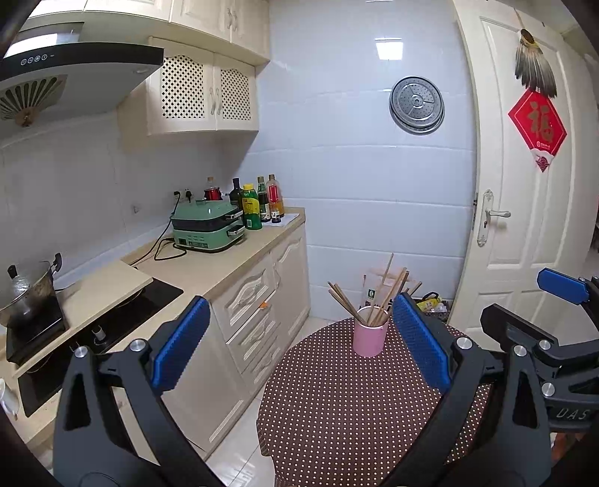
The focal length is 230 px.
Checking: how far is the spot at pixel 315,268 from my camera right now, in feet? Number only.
4.8
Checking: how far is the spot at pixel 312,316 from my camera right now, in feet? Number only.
5.3
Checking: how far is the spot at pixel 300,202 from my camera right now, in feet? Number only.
4.4
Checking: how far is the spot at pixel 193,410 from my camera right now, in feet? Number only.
1.9
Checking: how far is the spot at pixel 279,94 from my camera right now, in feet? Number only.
3.8
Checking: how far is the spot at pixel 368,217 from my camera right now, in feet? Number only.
4.0
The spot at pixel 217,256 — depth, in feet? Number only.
3.0
